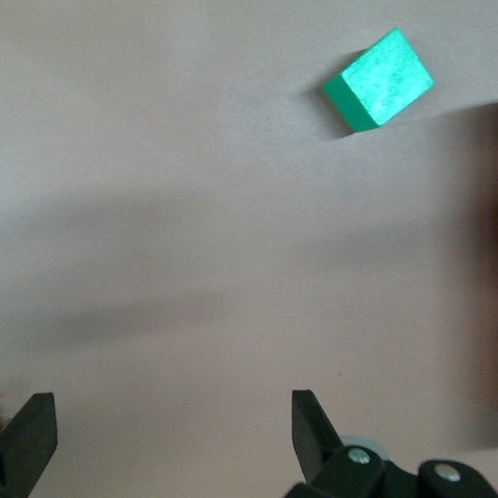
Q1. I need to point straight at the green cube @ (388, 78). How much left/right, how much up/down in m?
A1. right 0.144 and up 0.166

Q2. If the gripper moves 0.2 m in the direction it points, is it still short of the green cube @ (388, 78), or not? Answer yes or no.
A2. No

